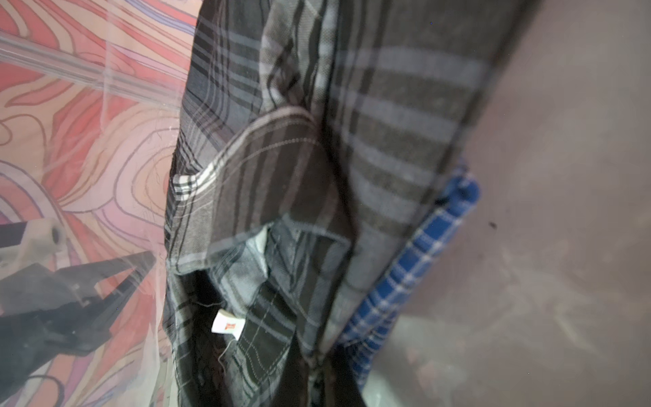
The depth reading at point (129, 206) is 49.6 centimeters.
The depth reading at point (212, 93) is 14.5 centimeters.
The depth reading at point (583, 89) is 5.3 centimeters.
